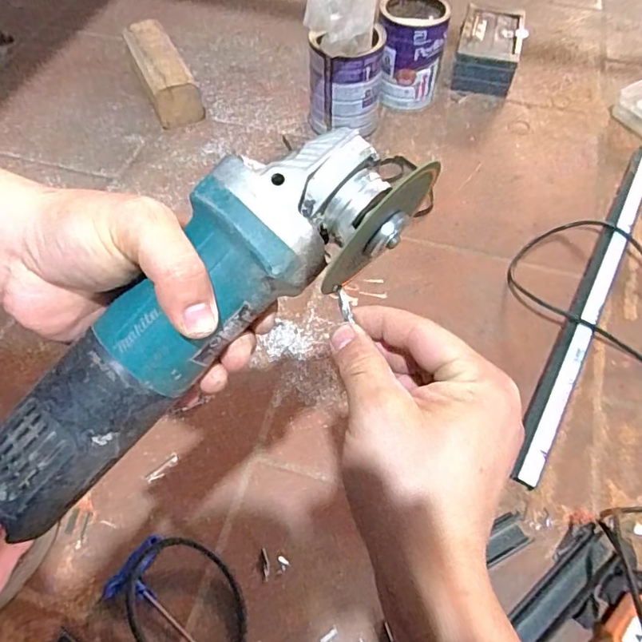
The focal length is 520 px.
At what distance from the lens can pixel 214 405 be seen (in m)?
0.670

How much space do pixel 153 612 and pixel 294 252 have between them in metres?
0.473

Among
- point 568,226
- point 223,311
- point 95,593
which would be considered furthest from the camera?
point 568,226

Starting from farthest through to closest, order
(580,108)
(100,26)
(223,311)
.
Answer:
1. (100,26)
2. (580,108)
3. (223,311)

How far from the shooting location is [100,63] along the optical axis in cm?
107.3

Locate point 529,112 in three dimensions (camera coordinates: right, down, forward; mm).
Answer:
(396, -396, 999)

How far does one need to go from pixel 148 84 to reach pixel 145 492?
2.243 ft

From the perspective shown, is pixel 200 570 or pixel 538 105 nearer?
pixel 200 570

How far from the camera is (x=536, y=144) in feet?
3.123

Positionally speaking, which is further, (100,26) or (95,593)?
(100,26)

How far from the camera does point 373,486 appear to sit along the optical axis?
8.88 inches

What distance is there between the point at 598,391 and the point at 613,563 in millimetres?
212

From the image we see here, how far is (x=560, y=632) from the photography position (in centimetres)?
53.0

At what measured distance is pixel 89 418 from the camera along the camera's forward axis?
25.5 cm

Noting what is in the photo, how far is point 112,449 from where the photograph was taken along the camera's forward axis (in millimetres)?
268

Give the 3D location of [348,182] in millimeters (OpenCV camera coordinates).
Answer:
(14, -69, 262)

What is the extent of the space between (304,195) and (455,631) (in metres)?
0.197

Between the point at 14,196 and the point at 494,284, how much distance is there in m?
0.669

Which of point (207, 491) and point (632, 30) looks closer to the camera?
point (207, 491)

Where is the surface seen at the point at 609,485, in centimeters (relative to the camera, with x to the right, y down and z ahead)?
(34.1, 19.5, 61.9)

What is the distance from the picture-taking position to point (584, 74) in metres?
1.060

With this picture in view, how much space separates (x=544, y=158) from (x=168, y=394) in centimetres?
87.4

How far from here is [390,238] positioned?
0.892 feet
